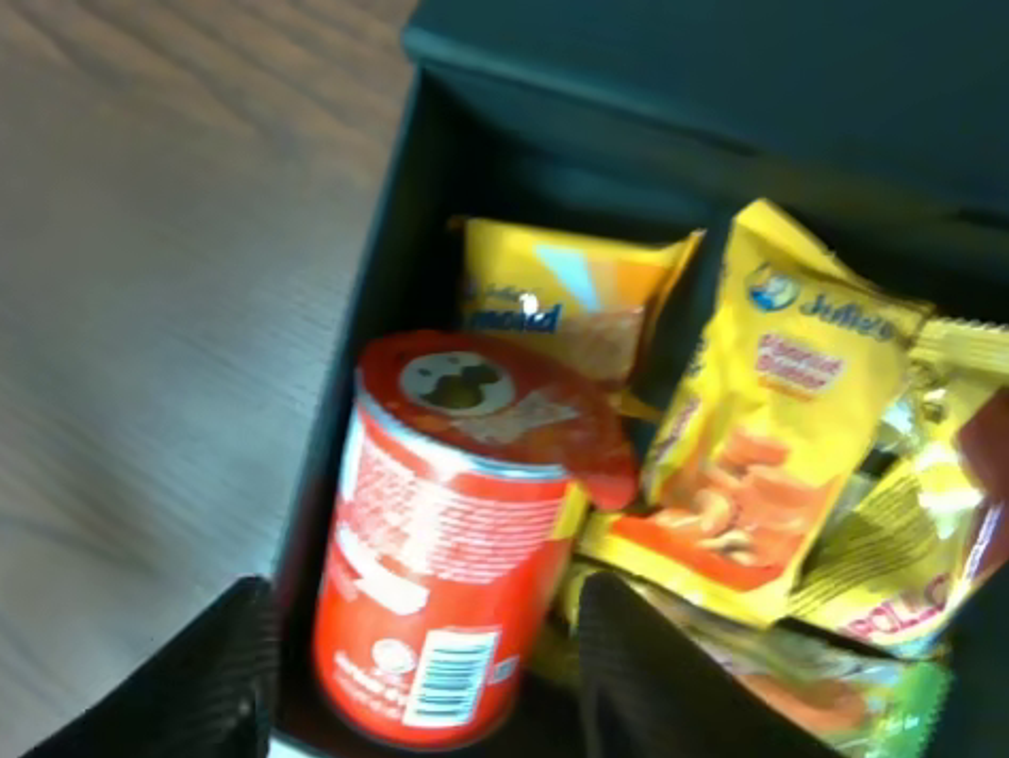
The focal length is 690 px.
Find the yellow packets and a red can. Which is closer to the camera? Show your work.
Yellow packets: pixel (767, 439), depth: about 18.9 cm
Red can: pixel (448, 524), depth: about 16.0 cm
Depths: 16.0 < 18.9
Closer to the camera: red can
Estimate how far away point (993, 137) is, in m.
0.129
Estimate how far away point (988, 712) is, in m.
0.183
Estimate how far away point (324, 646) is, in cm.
19.3
